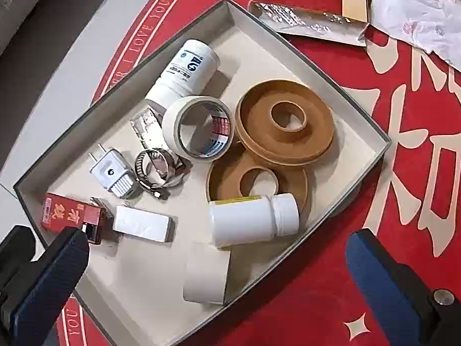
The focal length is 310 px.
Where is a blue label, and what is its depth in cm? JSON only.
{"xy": [185, 71], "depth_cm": 25.9}
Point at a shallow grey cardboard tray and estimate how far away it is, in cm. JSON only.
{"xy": [318, 78], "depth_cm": 26.1}
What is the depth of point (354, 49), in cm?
29.2
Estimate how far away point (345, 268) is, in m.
0.236
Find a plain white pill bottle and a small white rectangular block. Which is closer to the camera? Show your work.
Plain white pill bottle: pixel (253, 219), depth ≈ 20.8 cm
Small white rectangular block: pixel (142, 224), depth ≈ 25.5 cm
Depths: 20.8 < 25.5
Answer: plain white pill bottle
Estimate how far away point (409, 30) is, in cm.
28.7
